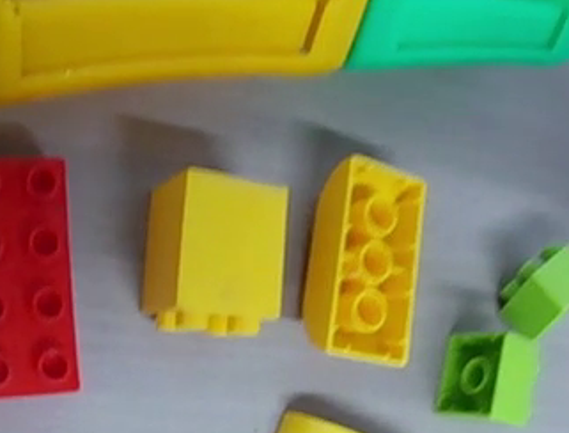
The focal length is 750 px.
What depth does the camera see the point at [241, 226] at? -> I'd estimate 0.212 m.
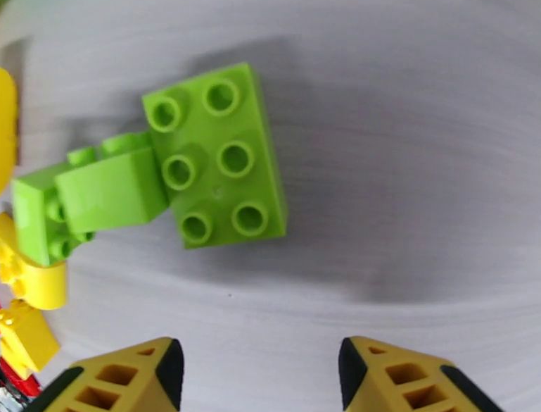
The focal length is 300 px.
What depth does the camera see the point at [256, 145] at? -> I'd estimate 0.072 m.
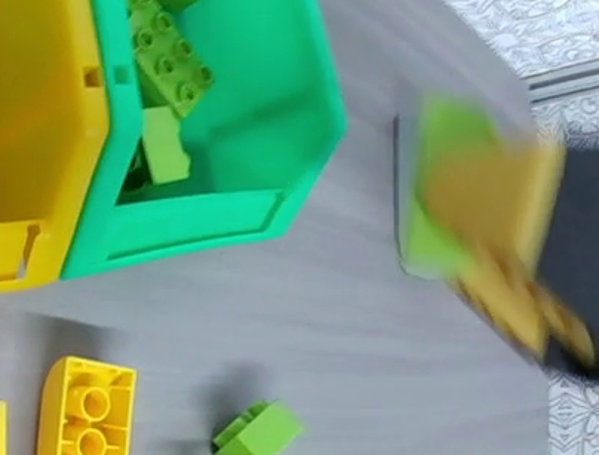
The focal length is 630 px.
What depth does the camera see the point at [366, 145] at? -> I'd estimate 0.429 m.
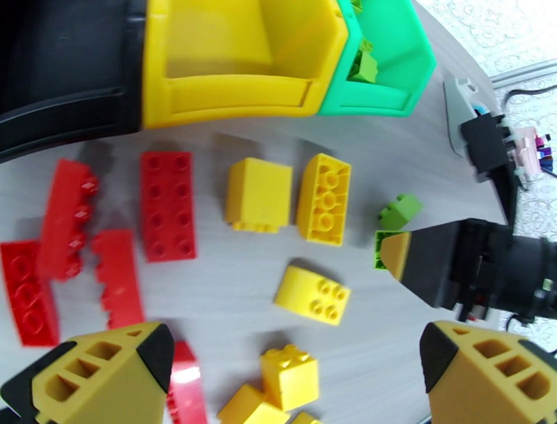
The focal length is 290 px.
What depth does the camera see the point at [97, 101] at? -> I'd estimate 0.116 m.
